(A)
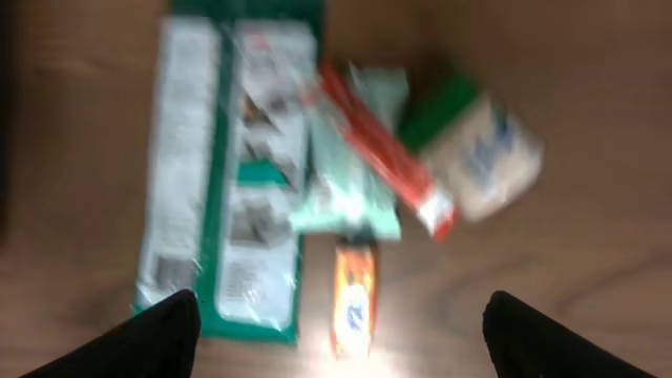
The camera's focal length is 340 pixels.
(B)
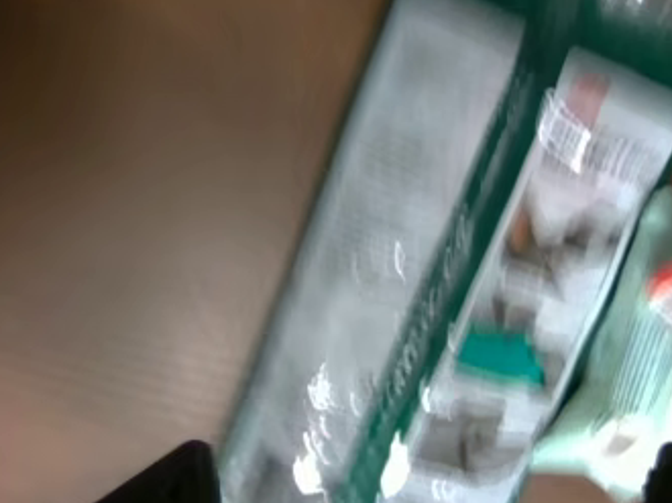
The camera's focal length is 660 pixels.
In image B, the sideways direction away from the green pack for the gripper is left.
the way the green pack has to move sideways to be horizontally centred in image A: right.
